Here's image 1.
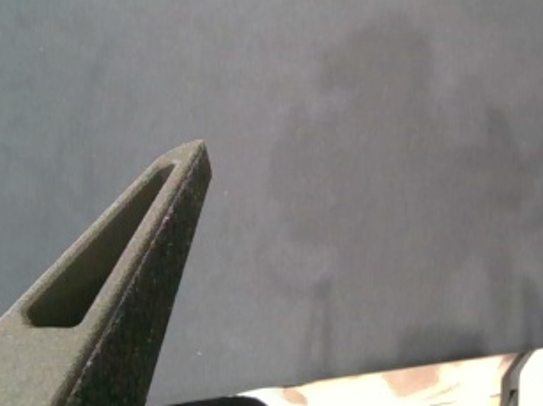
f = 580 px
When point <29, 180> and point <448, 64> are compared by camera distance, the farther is point <29, 180>.
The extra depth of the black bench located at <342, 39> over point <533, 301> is 1.9 inches.
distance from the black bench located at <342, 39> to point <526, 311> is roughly 7.0 inches
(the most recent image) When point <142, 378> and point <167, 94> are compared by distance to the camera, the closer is point <142, 378>.
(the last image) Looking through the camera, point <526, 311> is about 10.8 inches away.
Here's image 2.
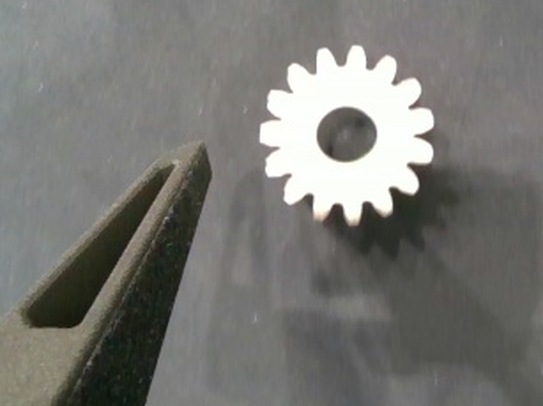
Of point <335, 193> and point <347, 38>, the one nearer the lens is point <335, 193>.
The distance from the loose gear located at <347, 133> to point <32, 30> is 4.0 inches.
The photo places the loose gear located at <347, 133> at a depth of 5.7 inches.
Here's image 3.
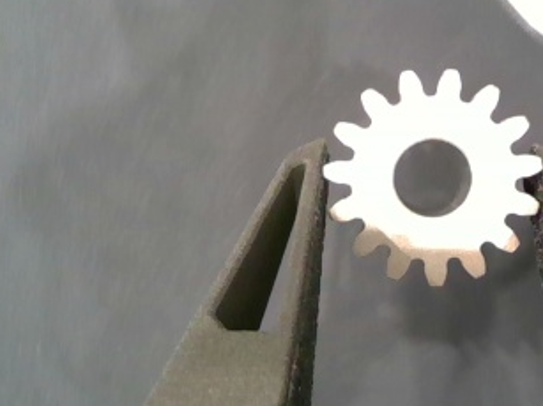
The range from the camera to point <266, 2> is 7.6 inches.
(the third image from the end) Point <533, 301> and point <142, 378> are 9.2 inches apart.
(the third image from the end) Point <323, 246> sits 12.0 inches from the camera.
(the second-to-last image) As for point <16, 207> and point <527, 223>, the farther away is point <16, 207>.
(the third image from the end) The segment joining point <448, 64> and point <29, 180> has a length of 9.6 inches.
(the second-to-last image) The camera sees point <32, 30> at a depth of 7.2 inches.
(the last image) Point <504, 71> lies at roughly 6.9 inches from the camera.
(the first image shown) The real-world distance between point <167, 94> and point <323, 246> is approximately 5.0 inches.
